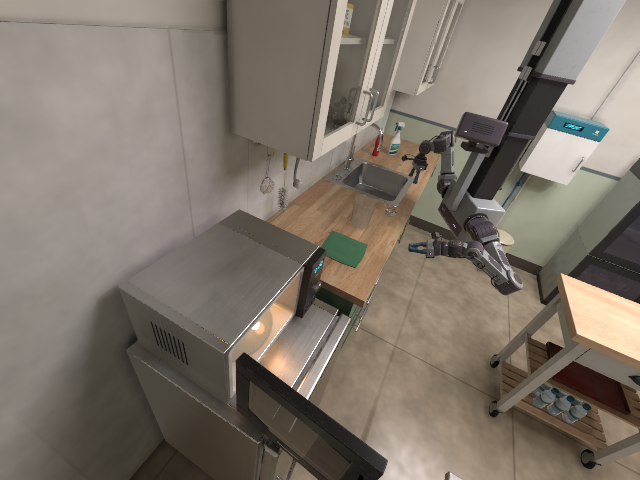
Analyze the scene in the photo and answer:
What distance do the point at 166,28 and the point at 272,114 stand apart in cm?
31.5

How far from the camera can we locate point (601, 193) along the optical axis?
2493mm

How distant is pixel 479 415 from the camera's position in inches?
72.18

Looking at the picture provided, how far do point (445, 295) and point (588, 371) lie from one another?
1.066 m

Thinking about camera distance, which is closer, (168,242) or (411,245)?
(168,242)

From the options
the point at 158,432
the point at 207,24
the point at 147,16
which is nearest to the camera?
the point at 147,16

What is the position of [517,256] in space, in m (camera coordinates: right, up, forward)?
(2.047, -0.171, 3.065)

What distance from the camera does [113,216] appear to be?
745 millimetres

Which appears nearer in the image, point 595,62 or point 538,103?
point 538,103

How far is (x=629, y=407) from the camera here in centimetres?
152.8

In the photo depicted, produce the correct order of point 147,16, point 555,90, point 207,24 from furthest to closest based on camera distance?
point 555,90, point 207,24, point 147,16

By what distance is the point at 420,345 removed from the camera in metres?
2.162

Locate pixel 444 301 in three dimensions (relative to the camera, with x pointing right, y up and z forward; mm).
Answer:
(1076, -532, 2556)

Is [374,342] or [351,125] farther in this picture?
[374,342]

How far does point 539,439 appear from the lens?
1.781 m

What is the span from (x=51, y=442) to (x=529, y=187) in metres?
3.443

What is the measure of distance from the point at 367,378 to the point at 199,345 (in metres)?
1.463

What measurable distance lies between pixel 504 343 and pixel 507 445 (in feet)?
2.570

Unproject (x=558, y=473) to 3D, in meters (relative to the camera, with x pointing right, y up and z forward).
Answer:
(1.334, -1.306, 1.654)

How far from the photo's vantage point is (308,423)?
62.3cm

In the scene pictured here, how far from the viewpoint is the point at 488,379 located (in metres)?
2.039

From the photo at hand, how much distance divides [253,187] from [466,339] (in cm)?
199.8

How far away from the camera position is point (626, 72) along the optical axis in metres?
2.078
